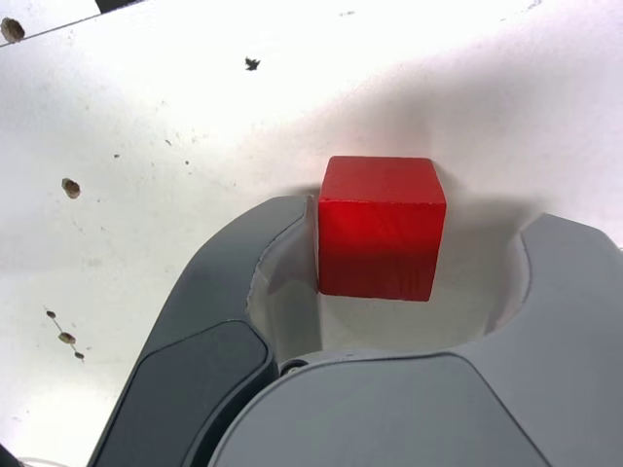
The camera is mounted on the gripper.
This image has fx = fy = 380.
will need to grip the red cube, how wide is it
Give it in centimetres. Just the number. 3.9
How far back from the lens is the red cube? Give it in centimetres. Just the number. 11.7
